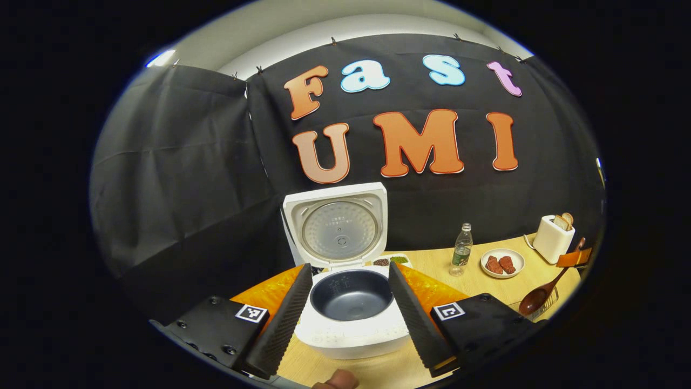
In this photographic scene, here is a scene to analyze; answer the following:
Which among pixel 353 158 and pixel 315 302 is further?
pixel 353 158

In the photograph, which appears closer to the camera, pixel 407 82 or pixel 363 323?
pixel 363 323

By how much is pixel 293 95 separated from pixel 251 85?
0.488 metres

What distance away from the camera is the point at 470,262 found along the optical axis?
1.620 feet

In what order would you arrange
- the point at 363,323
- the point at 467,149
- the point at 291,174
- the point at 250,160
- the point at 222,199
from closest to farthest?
the point at 363,323 < the point at 467,149 < the point at 222,199 < the point at 250,160 < the point at 291,174

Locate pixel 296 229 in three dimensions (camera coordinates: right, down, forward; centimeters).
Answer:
(-12.0, 9.1, 39.9)

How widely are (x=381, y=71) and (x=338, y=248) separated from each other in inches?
32.99

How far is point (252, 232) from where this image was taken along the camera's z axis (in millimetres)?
773

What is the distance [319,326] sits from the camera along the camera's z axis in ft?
0.841

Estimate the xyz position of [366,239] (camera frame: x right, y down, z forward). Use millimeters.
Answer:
(54, 127, 433)

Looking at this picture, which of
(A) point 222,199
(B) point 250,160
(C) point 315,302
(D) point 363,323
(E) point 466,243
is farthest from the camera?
(B) point 250,160

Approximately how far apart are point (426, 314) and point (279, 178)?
1.048 meters

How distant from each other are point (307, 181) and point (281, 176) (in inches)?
7.09

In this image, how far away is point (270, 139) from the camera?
3.059 feet

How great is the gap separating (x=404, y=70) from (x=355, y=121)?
374mm

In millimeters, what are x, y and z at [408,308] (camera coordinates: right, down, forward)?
(39, 79, 81)

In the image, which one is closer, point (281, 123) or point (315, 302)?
point (315, 302)

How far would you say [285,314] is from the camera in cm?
7.1

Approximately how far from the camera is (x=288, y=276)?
4.56 inches

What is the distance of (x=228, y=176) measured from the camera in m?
0.685

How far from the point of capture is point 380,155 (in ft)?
2.314

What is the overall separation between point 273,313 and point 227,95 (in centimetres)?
123.7

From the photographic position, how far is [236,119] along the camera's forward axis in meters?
0.790
